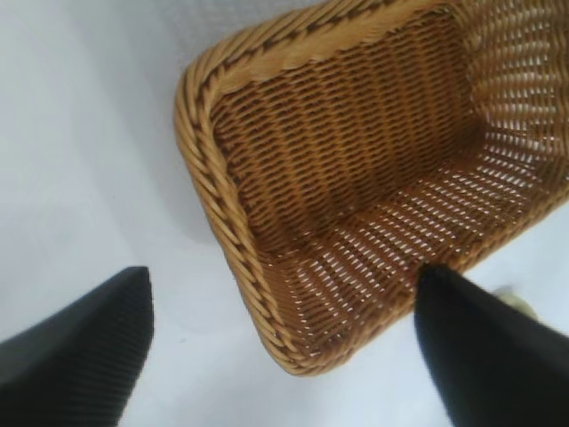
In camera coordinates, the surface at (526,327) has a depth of 3.4 in.
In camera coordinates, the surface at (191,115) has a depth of 8.2 in.
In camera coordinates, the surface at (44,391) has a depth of 2.8 in.
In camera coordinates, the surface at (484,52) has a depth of 14.3 in.
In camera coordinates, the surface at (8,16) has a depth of 9.1 in.
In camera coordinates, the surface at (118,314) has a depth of 3.9 in.
